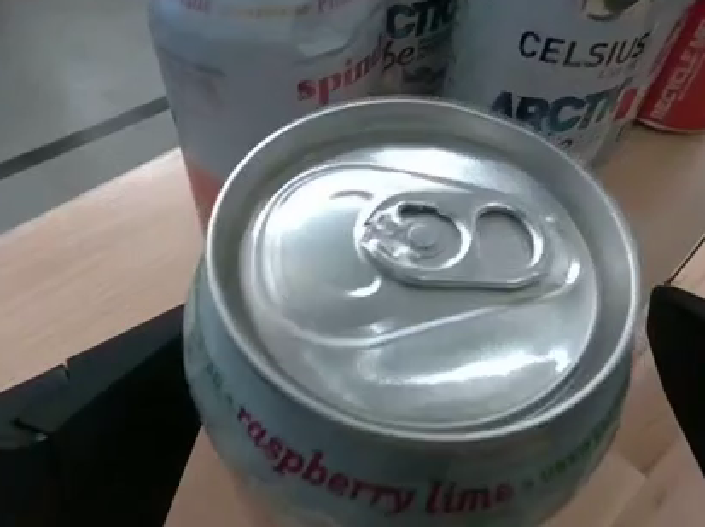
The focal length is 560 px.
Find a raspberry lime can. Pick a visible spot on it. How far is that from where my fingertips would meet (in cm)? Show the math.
Where the fingertips would meet: at (425, 321), depth ≈ 11.0 cm
Raspberry lime can: at (412, 331), depth ≈ 7.2 cm
Ahead = object depth - fingertip depth = 7.2 - 11.0 = -3.8 cm
Right of the fingertips ≈ -0.5 cm
Down from the fingertips ≈ -0.5 cm
Straight-line distance = sqrt(ahead^2 + right^2 + down^2) = sqrt((-3.8)^2 + (-0.5)^2 + (-0.5)^2) = 3.9 cm
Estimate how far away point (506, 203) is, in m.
0.087
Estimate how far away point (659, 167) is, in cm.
26.7
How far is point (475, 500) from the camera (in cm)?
6.6
